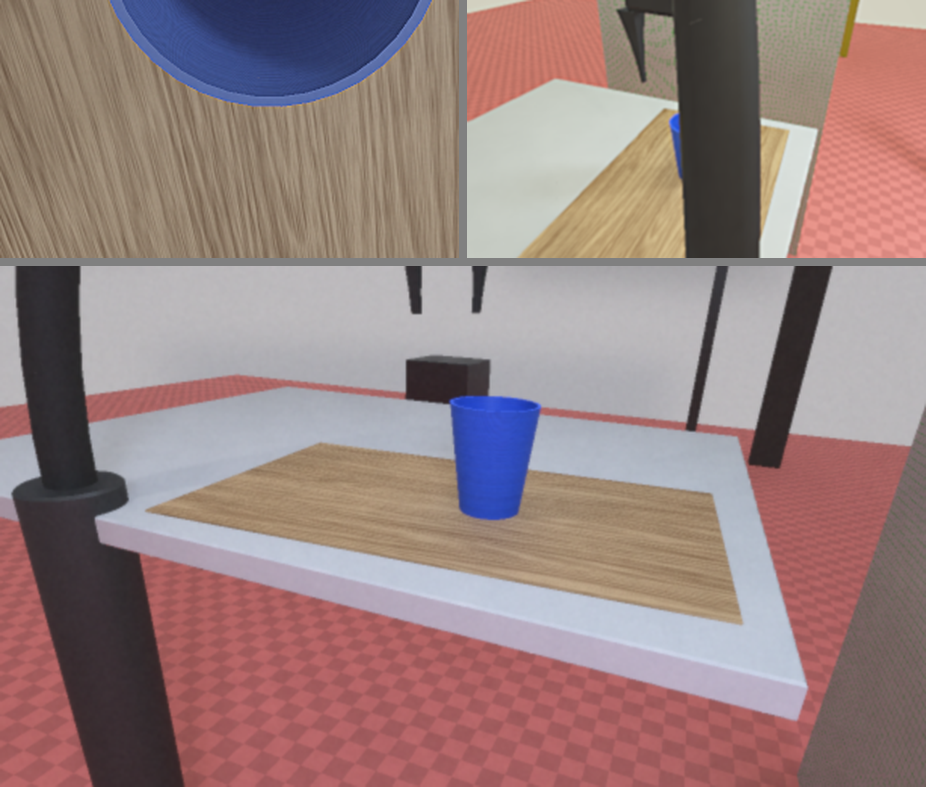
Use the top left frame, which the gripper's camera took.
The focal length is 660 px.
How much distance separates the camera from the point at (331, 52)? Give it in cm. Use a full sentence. The distance between the lens and the point at (331, 52) is 19.0 centimeters.
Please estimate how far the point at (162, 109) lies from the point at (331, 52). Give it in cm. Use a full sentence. From the point at (162, 109) to the point at (331, 52) it is 12.6 centimeters.
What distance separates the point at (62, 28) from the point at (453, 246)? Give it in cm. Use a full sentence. The vector from the point at (62, 28) to the point at (453, 246) has a length of 21.4 centimeters.
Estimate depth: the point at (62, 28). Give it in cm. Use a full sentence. The distance from the camera to the point at (62, 28) is 28.5 centimeters.
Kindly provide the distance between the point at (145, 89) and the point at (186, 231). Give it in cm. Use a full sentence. The Euclidean distance from the point at (145, 89) to the point at (186, 231) measures 7.8 centimeters.
